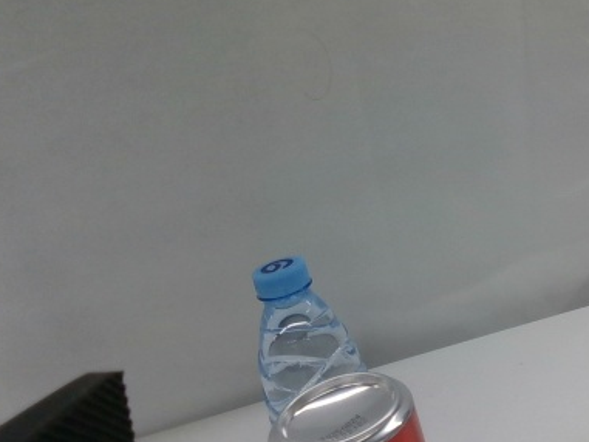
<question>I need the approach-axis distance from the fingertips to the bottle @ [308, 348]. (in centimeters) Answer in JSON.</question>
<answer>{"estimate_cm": 25.5}</answer>
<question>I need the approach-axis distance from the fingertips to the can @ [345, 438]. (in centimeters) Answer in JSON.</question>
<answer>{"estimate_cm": 14.3}</answer>
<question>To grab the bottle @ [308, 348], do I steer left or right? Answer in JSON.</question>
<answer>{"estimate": "left"}</answer>
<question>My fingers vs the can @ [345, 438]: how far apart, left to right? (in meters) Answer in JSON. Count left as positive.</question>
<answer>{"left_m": 0.029}</answer>
